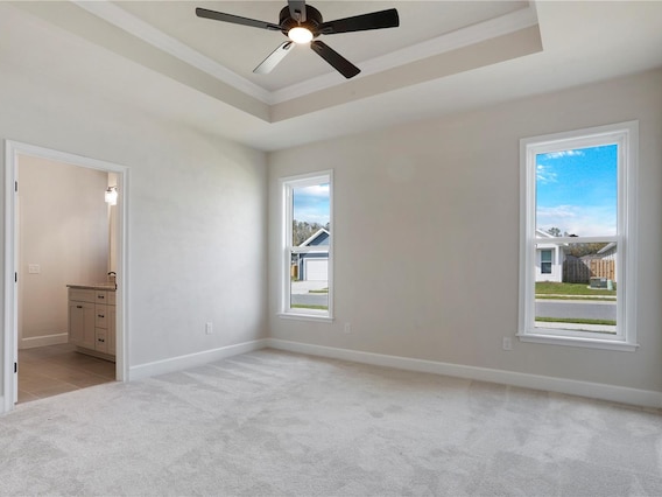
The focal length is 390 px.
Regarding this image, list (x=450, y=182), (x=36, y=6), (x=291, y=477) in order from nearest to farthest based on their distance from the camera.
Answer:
(x=291, y=477) < (x=36, y=6) < (x=450, y=182)

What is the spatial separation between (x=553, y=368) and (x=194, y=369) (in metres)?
3.69

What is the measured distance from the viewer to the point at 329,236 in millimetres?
5138

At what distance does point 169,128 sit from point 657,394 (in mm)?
5278

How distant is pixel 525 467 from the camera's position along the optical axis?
7.29ft

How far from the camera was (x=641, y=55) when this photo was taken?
291 cm

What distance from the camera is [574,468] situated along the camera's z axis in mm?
2204

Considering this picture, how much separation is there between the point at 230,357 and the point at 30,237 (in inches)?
136

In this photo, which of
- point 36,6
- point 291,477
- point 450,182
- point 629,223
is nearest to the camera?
point 291,477

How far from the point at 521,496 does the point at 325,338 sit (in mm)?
3239

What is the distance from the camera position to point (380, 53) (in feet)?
11.7

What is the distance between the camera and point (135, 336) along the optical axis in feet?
13.4

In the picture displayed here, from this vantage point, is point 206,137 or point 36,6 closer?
point 36,6

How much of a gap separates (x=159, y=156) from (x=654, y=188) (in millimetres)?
4714

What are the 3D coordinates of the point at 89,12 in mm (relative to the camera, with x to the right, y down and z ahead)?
(-1728, -1690, 2866)

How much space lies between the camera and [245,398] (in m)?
3.43

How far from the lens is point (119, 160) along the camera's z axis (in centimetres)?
398

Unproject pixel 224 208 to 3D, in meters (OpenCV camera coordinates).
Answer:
(-1.35, -0.51, 5.04)

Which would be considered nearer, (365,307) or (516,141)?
(516,141)

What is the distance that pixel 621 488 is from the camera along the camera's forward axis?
2.01 metres

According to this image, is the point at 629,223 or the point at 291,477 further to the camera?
the point at 629,223

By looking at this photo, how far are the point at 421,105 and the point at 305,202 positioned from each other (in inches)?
84.9

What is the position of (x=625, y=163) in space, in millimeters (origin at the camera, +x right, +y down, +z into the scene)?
(2570, -738, 3309)
